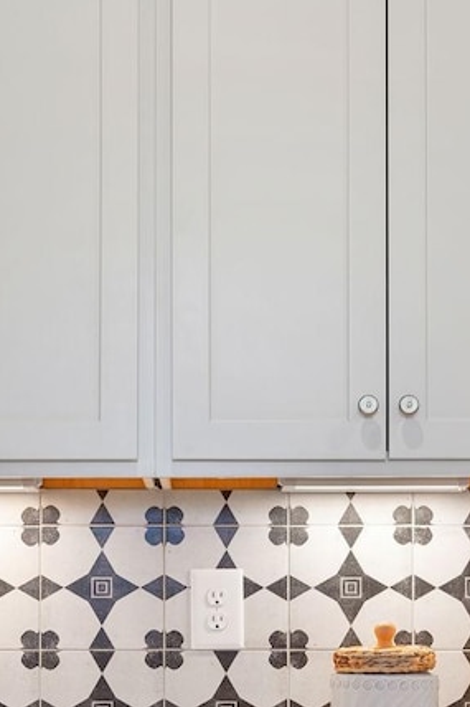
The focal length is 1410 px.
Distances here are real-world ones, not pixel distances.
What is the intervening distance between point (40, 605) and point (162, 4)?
1.00m

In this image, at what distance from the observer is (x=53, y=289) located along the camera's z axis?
2149 millimetres

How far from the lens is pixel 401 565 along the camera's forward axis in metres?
2.43

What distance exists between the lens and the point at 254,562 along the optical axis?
2.42 metres

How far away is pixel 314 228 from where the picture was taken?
2.18 metres

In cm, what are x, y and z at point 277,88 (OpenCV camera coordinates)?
(6, -40, 220)

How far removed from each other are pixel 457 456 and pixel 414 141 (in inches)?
18.9

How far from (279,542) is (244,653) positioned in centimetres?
20

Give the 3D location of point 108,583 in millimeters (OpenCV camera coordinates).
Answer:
(-218, 395, 2397)

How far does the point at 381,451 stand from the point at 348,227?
1.13 feet

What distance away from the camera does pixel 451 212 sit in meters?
2.20

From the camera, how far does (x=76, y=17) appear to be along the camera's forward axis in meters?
2.20

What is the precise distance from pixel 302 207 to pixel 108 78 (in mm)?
353

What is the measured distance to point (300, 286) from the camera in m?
2.17

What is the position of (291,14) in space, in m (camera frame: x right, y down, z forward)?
(0.08, -0.51, 2.22)

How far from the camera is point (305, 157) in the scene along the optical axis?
219 centimetres

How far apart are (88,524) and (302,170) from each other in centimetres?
70

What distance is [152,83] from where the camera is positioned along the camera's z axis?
220 cm
